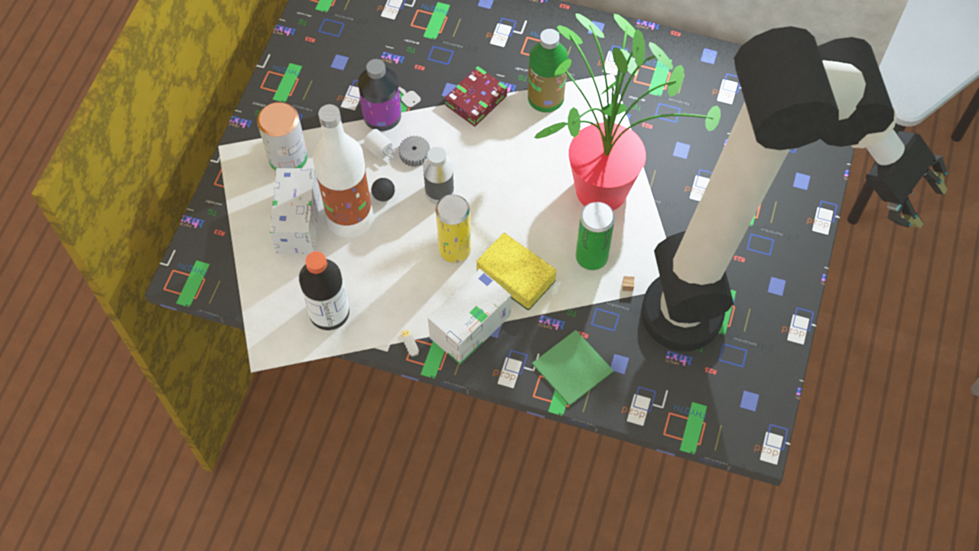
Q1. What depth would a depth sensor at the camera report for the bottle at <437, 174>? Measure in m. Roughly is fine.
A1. 2.0 metres

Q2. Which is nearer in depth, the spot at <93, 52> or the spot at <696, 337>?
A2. The spot at <696, 337>

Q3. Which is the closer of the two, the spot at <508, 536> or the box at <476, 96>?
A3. The box at <476, 96>

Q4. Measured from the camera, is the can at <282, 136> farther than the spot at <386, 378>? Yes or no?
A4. No

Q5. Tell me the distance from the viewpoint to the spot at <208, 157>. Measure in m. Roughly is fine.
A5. 2.4 metres

